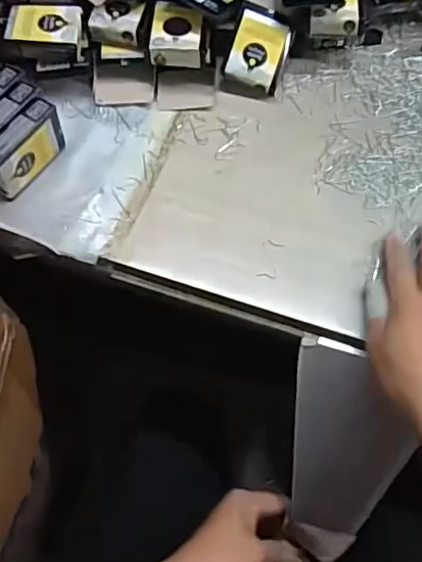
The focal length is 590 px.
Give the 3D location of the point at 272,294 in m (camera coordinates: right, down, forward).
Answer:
(0.051, 0.011, 0.480)

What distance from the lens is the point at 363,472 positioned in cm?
48.8

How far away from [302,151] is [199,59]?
12.7 cm

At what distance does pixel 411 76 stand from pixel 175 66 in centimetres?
23.4

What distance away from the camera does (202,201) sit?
51.1cm

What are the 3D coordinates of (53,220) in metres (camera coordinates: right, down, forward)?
(-0.131, -0.052, 0.504)

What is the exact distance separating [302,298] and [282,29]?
0.261m

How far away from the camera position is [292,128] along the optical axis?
0.545m

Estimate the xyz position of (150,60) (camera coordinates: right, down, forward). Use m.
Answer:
(-0.054, -0.203, 0.540)

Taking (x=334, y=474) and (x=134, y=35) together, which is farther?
(x=134, y=35)

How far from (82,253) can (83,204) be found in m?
0.046

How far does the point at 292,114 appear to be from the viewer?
55.3 centimetres

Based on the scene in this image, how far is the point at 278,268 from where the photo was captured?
0.489 metres

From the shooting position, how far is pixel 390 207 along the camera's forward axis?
19.93 inches

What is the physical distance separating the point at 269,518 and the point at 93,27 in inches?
18.43

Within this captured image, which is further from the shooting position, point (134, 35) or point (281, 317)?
point (134, 35)

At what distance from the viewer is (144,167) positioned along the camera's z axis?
1.741 feet

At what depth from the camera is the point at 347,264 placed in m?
0.483

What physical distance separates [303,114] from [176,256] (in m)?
0.192

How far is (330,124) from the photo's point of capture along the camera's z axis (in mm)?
548
